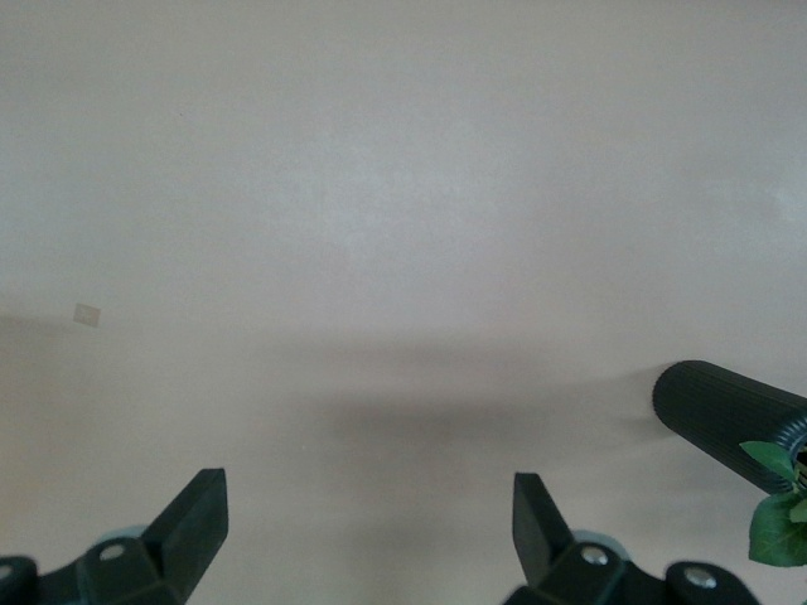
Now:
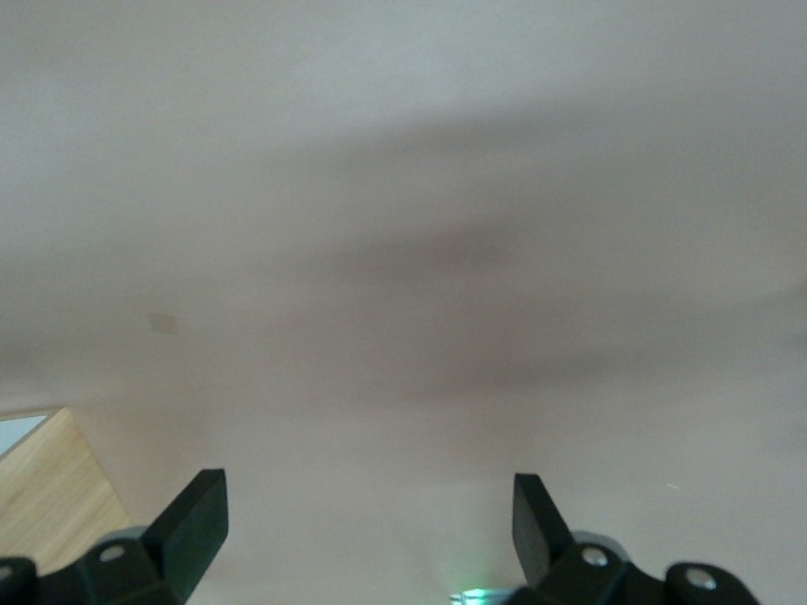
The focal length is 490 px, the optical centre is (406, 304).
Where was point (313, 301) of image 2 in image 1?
[227, 318]
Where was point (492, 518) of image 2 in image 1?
[350, 576]
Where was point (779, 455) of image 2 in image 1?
[614, 537]
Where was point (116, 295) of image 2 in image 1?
[51, 280]
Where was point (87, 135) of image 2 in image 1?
[80, 145]
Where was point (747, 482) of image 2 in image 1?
hidden
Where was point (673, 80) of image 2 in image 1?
[528, 198]
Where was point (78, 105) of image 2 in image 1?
[82, 122]
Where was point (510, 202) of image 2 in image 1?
[403, 263]
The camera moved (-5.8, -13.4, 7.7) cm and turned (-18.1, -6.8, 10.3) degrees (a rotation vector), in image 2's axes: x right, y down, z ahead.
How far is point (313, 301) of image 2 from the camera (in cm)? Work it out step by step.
In image 1: (227, 318)
Lens distortion: small
Without the rotation = (227, 318) rotated by (18.1, 6.8, -10.3) degrees = (277, 190)
Disparity in y = 190 - 301 = -111 px
Pixels from centre = 190 - 304 = -114 px
Depth = (focal length · move down - pixels from centre · move ahead) / disparity = (490 · (-13.4) - (-114) · 7.7) / (-111) = (-6566 - (-877.8)) / (-111) = -5688.2 / (-111) = 51.2 cm
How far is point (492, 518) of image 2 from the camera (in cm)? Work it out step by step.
In image 1: (350, 576)
Lens distortion: small
Without the rotation = (350, 576) rotated by (18.1, 6.8, -10.3) degrees = (442, 399)
Disparity in y = 399 - 518 = -119 px
Pixels from centre = 399 - 304 = 95 px
Depth = (focal length · move down - pixels from centre · move ahead) / disparity = (490 · (-13.4) - 95 · 7.7) / (-119) = (-6566 - 731.5) / (-119) = -7297.5 / (-119) = 61.3 cm
